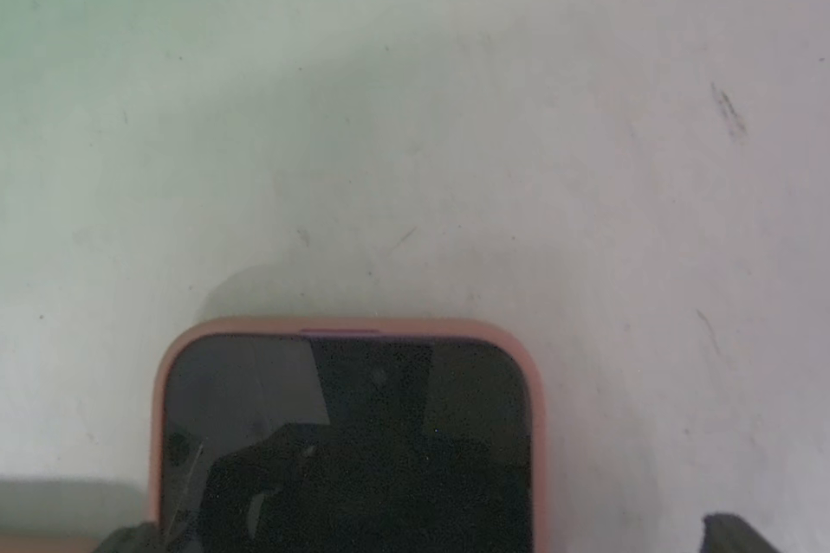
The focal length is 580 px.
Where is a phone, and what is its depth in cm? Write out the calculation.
Location: (346, 479)
Endpoints: (156, 514), (544, 514)
Apparent size = 544 - 156 = 388 px
Real size ≈ 7.5 cm
Depth = focal length · real size / apparent size = 580 · 7.5 / 388 = 11.2 cm
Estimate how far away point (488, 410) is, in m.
0.108
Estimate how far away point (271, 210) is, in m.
0.124
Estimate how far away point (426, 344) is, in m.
0.111
